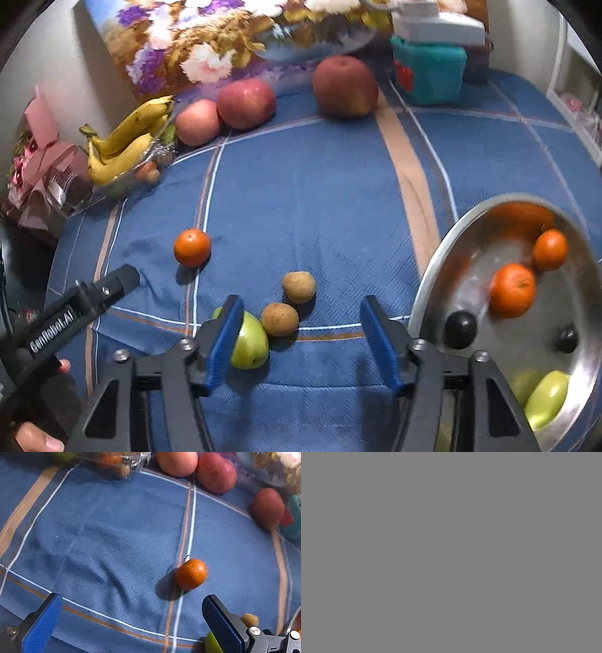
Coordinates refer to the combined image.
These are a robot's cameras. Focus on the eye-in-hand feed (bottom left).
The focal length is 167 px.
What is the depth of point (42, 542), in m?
0.180
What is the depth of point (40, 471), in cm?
23.4
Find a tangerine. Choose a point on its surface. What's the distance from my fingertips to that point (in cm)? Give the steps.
Where the fingertips would meet: at (131, 588), depth: about 13.1 cm
Tangerine: at (191, 575), depth: about 16.0 cm
Ahead = object depth - fingertip depth = 16.0 - 13.1 = 2.9 cm
Right of the fingertips: about 6.1 cm
Down from the fingertips: about -0.5 cm
Distance = sqrt(ahead^2 + right^2 + down^2) = sqrt(2.9^2 + 6.1^2 + (-0.5)^2) = 6.8 cm
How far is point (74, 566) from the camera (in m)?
0.173
